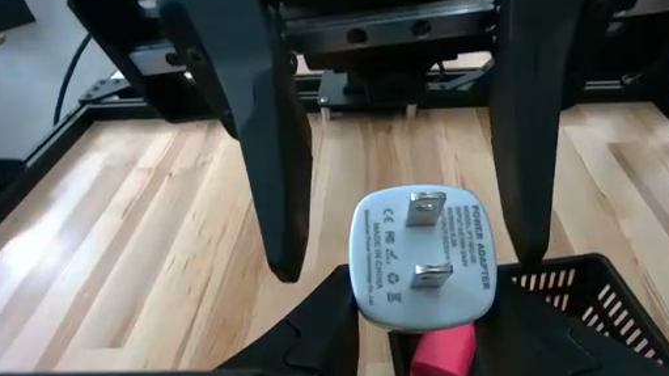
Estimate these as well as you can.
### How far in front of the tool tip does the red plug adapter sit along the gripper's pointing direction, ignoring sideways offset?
0.120 meters

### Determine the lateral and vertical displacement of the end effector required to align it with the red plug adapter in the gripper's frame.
0.030 meters to the right and 0.115 meters down

